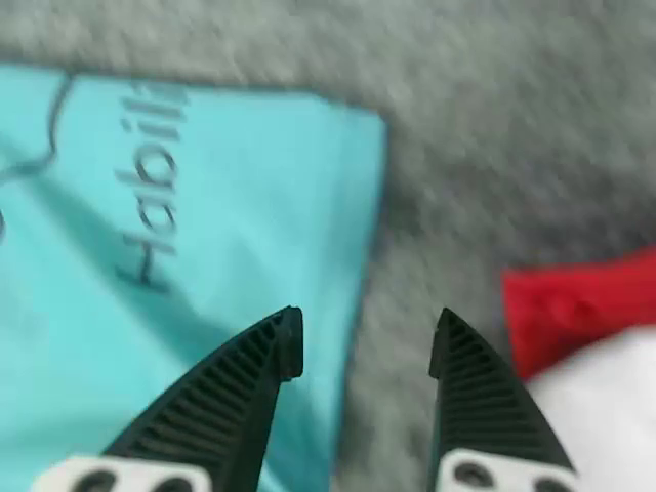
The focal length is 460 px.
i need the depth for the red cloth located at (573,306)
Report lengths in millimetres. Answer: 142 mm.
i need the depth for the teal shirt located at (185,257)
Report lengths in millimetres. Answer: 165 mm.
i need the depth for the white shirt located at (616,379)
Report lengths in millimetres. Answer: 119 mm.
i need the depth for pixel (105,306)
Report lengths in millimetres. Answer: 164 mm.
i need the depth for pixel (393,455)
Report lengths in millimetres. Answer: 178 mm.
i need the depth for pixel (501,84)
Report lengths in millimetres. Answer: 159 mm.
